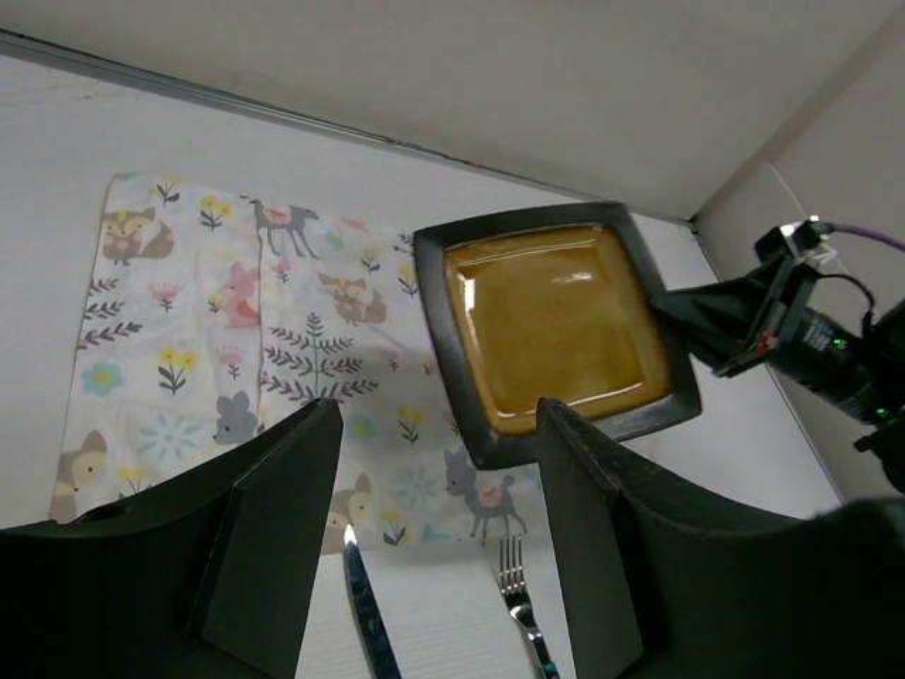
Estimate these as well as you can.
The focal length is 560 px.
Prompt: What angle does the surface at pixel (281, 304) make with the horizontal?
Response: 3°

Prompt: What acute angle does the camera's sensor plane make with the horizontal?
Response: 44°

